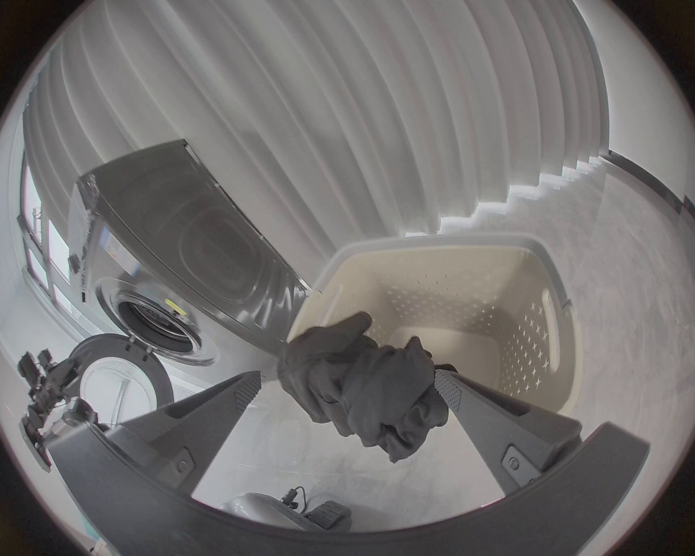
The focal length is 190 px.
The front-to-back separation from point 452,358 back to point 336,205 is 9.7 inches.
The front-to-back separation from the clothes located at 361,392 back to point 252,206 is 16.3 inches.
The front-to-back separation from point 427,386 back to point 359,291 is 9.4 inches.
